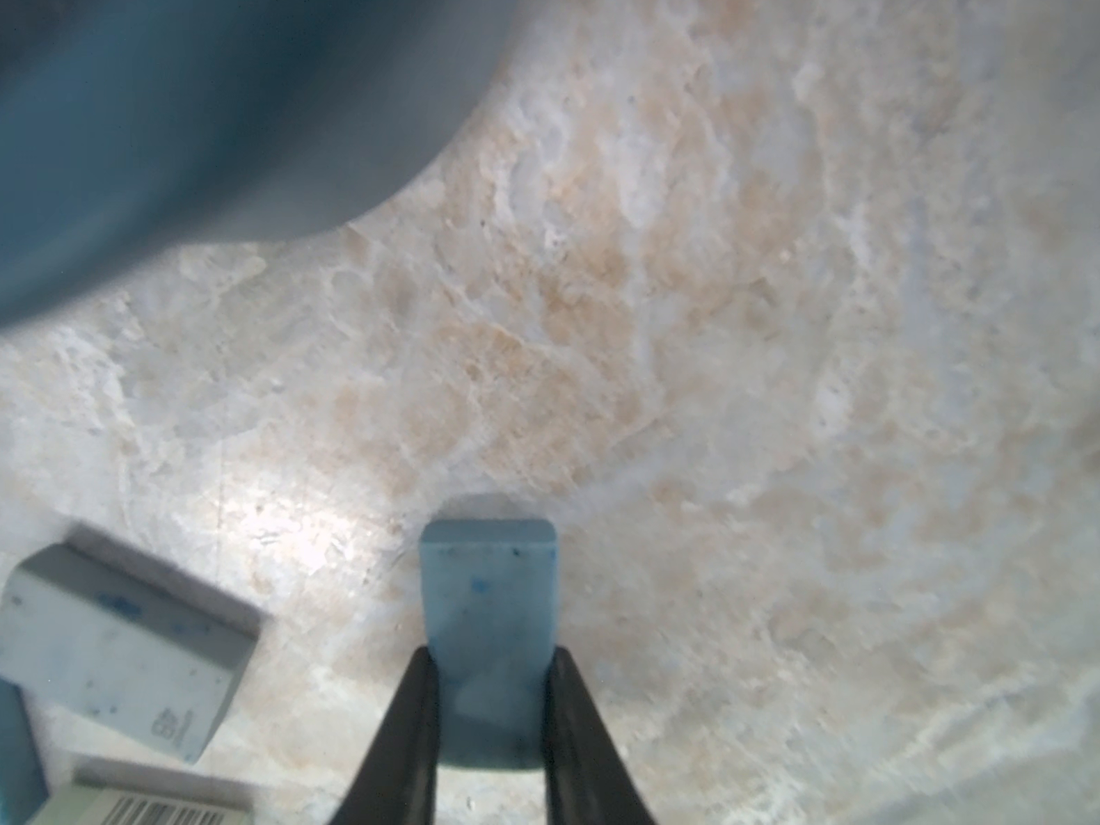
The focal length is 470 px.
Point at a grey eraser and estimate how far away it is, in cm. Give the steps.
Location: (111, 649)
Edges: (3, 596), (228, 705)
Size in the image = sqrt((228 - 3)^2 + (705 - 596)^2) = 250 px
Actual size ≈ 4.5 cm
Depth = focal length * actual size / size in the image = 470 * 4.5 / 250 = 8.5 cm
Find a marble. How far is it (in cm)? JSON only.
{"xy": [770, 305], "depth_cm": 8.3}
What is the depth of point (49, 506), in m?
0.09
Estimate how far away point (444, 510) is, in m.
0.09
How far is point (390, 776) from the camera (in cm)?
6.3
